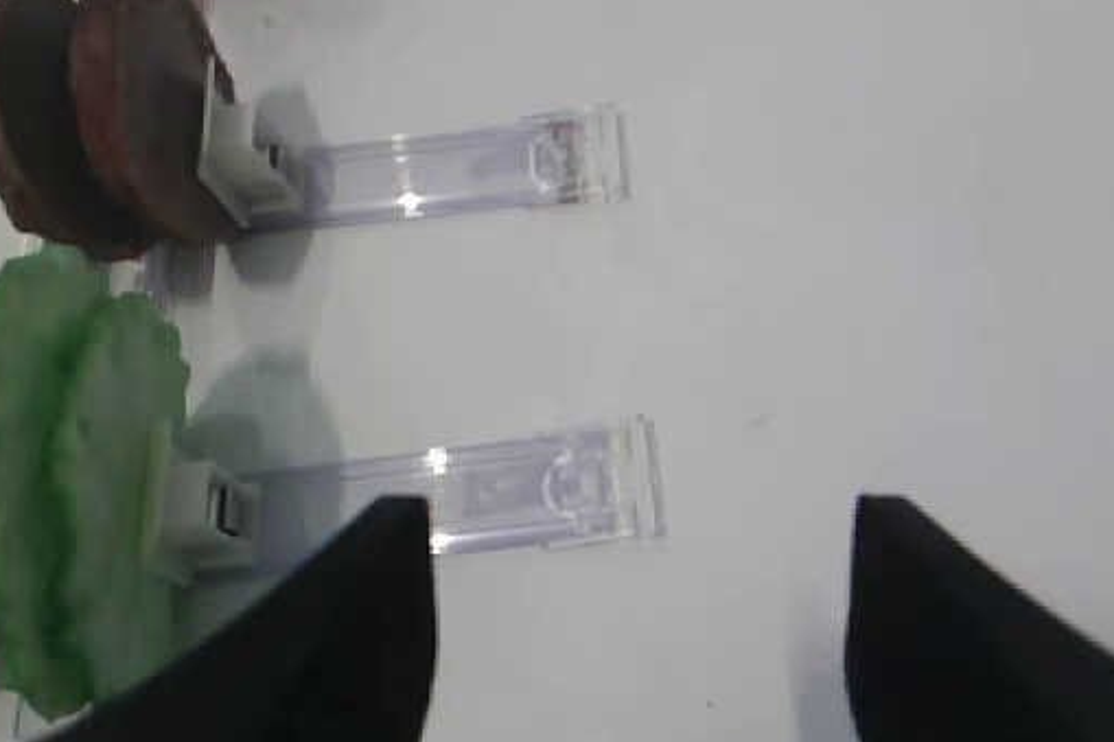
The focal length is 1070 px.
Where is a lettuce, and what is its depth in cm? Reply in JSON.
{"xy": [57, 465], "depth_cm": 24.4}
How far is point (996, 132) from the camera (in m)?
0.377
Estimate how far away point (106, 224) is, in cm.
33.8
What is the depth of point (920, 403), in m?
0.338
